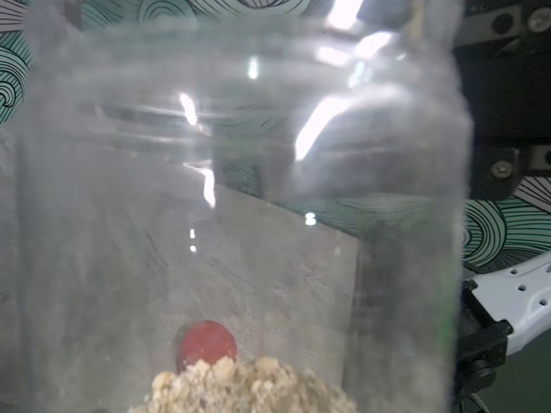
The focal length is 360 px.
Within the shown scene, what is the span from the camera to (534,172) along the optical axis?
153 mm

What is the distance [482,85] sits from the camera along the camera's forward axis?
158 millimetres

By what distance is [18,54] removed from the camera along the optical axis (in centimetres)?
62.3

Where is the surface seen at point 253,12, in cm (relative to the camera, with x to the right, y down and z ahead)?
(-4.3, -31.5, 63.6)

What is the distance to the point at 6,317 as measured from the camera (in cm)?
37.1

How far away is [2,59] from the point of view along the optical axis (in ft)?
1.959

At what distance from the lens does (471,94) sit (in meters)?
0.161

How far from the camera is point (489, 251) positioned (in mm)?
695

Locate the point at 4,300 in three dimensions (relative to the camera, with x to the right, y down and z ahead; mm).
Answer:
(-325, 105, 384)

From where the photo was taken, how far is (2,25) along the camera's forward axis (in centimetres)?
58.0

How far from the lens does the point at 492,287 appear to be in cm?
37.7
